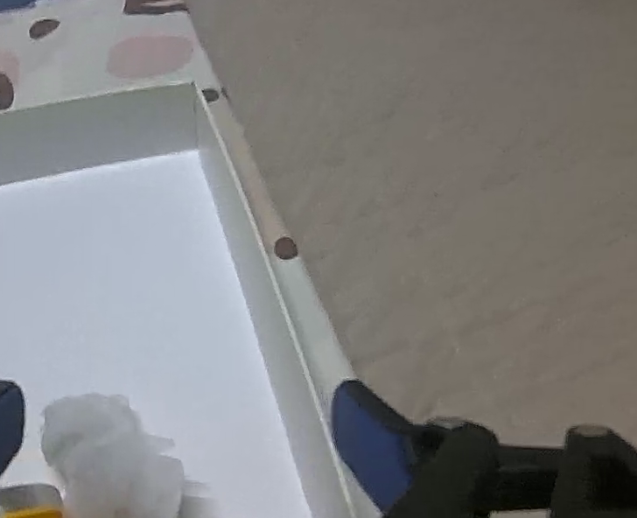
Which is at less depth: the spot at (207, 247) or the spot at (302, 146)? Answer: the spot at (207, 247)
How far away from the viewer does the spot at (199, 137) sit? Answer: 0.362 m
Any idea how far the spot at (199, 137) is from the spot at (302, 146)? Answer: 0.079 m
